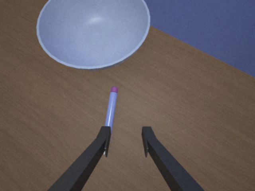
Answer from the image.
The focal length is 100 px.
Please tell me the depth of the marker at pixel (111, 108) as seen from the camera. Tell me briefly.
The depth is 14.5 centimeters.
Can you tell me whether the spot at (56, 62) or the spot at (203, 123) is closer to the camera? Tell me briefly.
Should be the spot at (203, 123).
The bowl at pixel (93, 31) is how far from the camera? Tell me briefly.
Depth: 18.8 centimeters.
